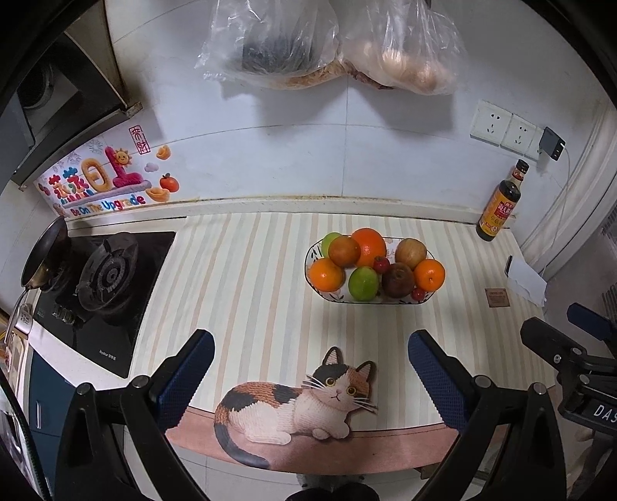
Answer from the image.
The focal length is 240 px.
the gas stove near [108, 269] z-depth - 0.489 meters
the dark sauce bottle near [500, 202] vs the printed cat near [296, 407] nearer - the printed cat
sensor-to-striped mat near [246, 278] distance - 0.486 meters
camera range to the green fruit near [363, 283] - 0.403 meters
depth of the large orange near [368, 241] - 0.432 meters
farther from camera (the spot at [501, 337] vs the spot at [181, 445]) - the spot at [501, 337]
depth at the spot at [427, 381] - 0.086 meters
